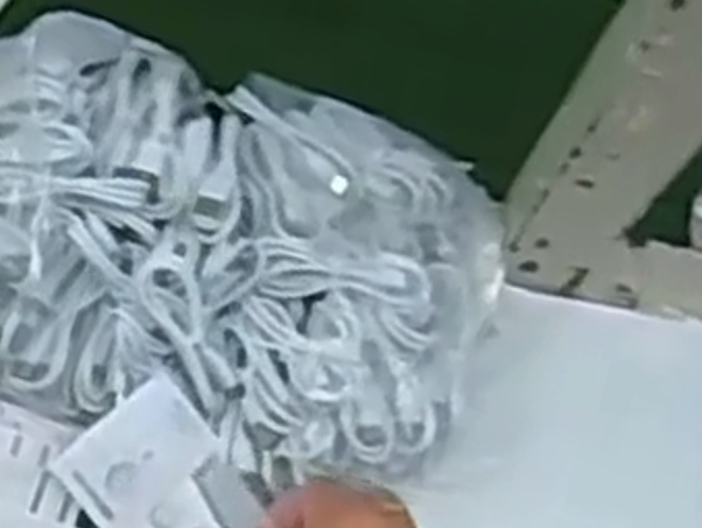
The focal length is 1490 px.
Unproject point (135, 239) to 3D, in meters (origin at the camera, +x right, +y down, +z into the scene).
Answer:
(-0.096, -0.011, 0.663)

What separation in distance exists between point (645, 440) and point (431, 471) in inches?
4.11

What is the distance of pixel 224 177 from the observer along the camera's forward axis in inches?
26.47

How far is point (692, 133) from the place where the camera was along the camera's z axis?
0.57 meters

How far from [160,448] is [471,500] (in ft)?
0.47

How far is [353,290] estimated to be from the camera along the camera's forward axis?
0.65 m

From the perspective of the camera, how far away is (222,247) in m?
0.66

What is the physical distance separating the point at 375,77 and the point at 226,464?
0.28m

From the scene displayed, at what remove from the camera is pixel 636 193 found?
620 millimetres

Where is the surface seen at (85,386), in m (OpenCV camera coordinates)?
(-0.116, 0.053, 0.645)

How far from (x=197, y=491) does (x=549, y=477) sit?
0.16 m

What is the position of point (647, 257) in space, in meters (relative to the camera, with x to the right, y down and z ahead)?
(0.140, -0.002, 0.743)

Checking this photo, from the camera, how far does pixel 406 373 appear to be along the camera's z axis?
2.152 ft

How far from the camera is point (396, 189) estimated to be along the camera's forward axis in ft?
2.23

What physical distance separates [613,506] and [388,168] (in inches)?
7.31

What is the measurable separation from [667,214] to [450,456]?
17.3 cm

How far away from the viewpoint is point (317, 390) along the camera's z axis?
0.63 meters

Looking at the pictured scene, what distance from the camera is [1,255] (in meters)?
0.63
